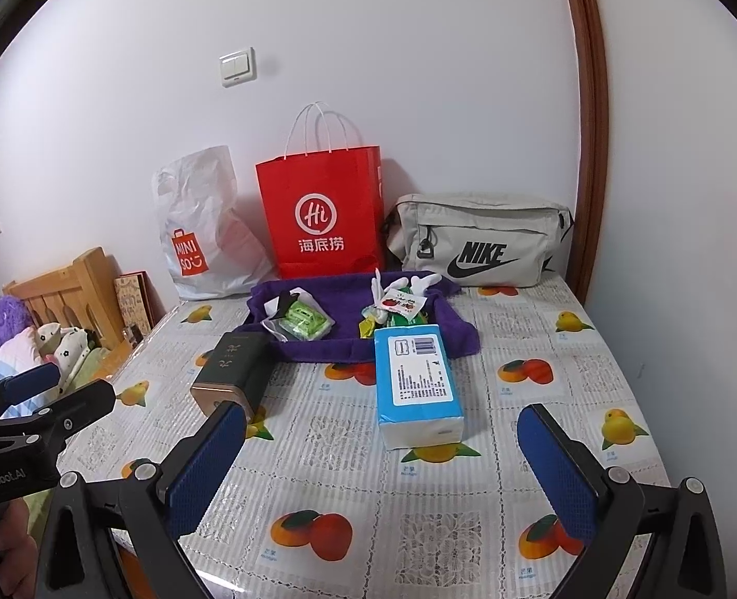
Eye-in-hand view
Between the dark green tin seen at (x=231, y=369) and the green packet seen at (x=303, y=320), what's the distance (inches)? 6.0
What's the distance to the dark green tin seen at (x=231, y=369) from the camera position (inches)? 15.0
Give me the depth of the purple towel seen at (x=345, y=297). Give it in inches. 24.5
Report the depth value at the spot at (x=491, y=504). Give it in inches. 10.0
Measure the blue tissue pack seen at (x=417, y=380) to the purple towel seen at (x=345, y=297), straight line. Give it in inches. 12.1
